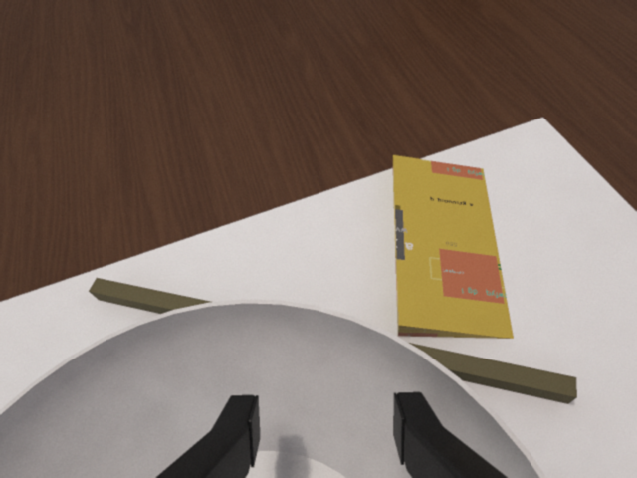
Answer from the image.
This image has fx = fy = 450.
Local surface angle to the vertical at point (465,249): 76°
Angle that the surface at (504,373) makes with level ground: 0°
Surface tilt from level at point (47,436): 66°
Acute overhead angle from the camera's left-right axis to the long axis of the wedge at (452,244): 86°
